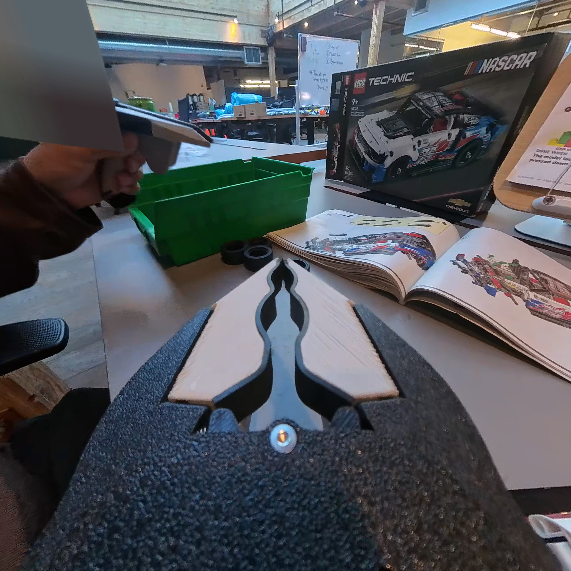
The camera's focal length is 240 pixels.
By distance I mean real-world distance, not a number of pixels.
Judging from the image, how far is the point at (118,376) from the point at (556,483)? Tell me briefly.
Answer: Close to 32.7 centimeters.
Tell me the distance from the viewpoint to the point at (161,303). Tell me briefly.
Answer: Estimated at 30.1 centimeters.
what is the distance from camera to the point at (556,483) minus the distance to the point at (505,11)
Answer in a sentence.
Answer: I'd say -451.9 centimeters.
